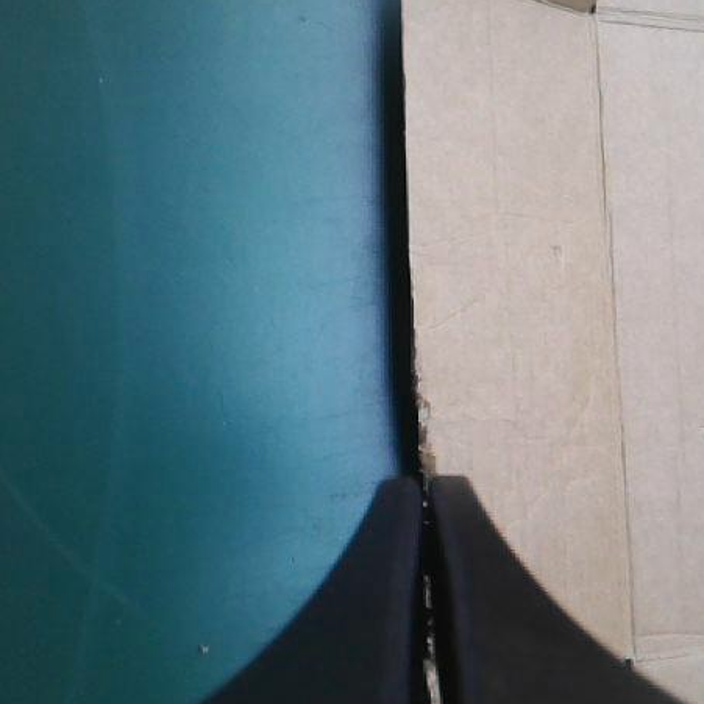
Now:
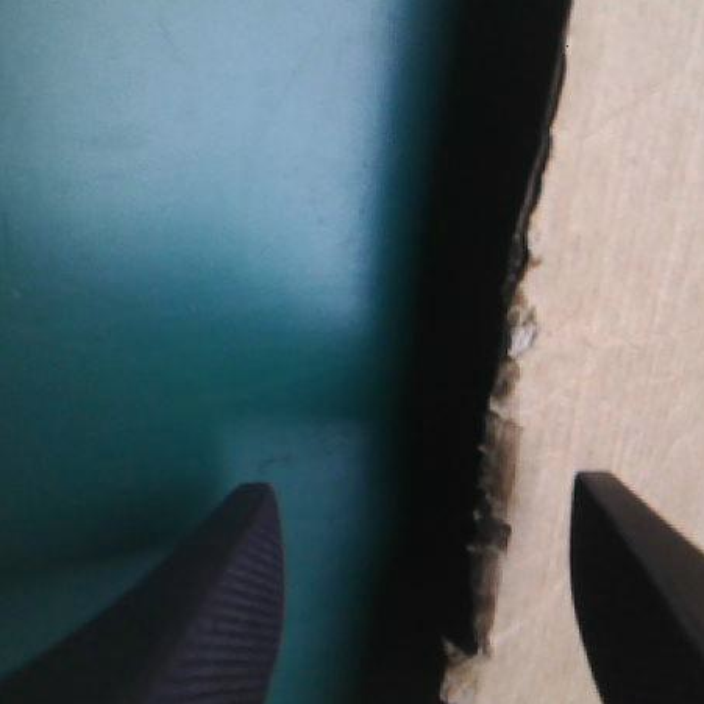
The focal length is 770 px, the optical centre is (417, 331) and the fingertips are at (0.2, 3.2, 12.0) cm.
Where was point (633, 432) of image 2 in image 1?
[520, 464]
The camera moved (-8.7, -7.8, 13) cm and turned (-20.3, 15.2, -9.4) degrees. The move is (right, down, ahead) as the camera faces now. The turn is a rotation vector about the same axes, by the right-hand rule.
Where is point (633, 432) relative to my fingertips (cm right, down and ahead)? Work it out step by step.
In image 1: (520, 464)
Lens distortion: small
Corrected for the turn = (520, 464) rotated by (20.3, -15.2, 9.4) degrees = (313, 186)
Parallax in x = 313 - 633 = -320 px
Pixels from centre = 313 - 417 = -104 px
Depth = (focal length · move right - pixels from centre · move ahead) / parallax = (770 · (-8.7) - (-104) · 13) / (-320) = (-6699 - (-1352)) / (-320) = -5347 / (-320) = 16.7 cm
Right of the camera = (x - centre x) · depth / focal length = (633 - 417) · 16.7 / 770 = 4.7 cm
Down from the camera = (y - centre y) · depth / focal length = (432 - 331) · 16.7 / 770 = 2.2 cm
Offset = (right, down, depth) - fingertips = (4.7, 2.2, 16.7) - (0.2, 3.2, 12.0) = (4.5, -1.0, 4.7) cm
Between the fingers? no
